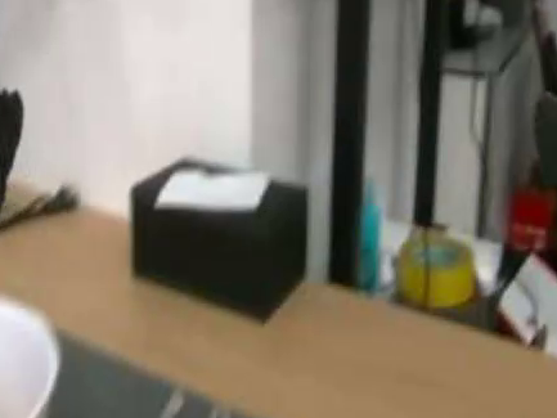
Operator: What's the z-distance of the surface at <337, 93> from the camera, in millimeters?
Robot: 926 millimeters
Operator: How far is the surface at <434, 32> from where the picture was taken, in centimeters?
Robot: 136.7 centimeters
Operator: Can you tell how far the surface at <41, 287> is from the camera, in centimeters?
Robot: 80.7 centimeters
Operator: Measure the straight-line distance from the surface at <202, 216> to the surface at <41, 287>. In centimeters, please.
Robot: 23.2 centimeters
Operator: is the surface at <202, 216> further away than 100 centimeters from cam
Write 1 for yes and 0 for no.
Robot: 0
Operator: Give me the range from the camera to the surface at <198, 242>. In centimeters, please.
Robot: 77.0 centimeters
